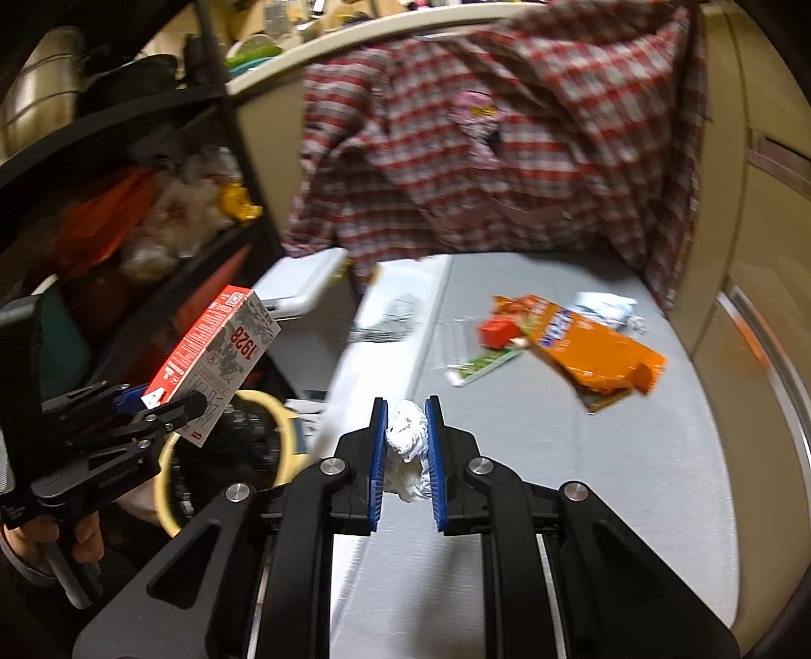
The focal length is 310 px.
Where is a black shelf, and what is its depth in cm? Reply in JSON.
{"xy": [191, 284], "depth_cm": 48.1}
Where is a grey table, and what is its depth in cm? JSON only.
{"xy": [633, 473], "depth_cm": 22.6}
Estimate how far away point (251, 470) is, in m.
0.407
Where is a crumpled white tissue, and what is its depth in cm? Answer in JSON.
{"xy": [408, 446], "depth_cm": 10.5}
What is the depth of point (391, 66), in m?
0.440
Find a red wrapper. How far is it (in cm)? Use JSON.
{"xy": [497, 330], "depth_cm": 38.0}
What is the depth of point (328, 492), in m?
0.067
